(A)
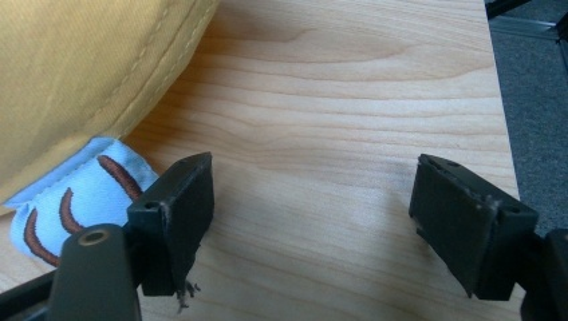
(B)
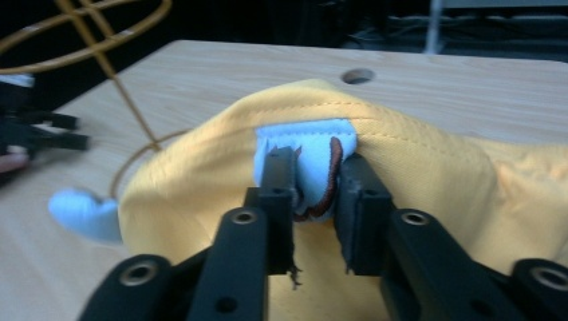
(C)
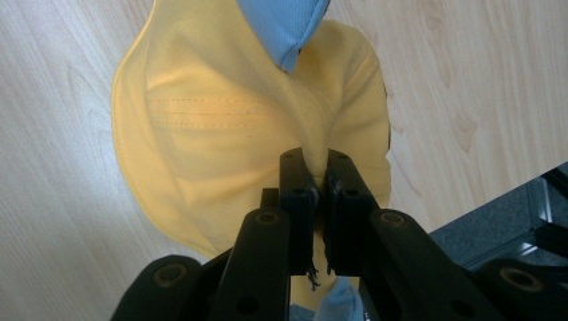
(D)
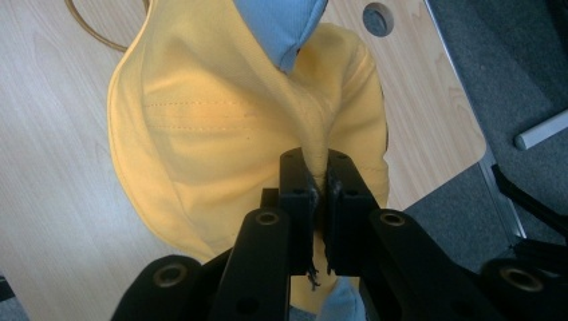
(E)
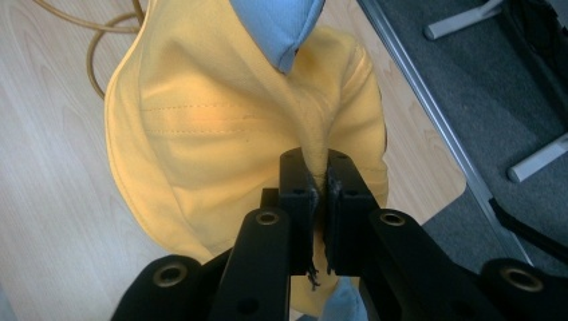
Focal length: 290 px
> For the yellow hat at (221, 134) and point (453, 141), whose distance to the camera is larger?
point (453, 141)
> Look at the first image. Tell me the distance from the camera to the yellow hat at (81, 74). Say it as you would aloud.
seven centimetres
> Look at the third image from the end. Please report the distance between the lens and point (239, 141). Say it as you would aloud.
thirteen centimetres
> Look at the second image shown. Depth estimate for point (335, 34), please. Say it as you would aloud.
one hundred eighty-four centimetres
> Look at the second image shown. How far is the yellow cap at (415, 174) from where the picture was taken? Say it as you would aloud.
twelve centimetres
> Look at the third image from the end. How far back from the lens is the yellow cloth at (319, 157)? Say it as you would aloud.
ten centimetres
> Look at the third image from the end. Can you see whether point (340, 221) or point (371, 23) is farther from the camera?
point (371, 23)
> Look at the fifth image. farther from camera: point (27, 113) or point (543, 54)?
point (543, 54)
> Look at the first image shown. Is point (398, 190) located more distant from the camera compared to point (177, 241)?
yes
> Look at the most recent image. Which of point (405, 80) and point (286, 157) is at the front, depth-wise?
point (286, 157)
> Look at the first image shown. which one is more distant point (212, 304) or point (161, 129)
point (161, 129)
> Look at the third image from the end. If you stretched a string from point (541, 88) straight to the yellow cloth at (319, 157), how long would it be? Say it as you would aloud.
thirty-two centimetres
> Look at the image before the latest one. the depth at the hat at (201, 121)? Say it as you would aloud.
thirteen centimetres
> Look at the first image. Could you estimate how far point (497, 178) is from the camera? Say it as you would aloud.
eleven centimetres
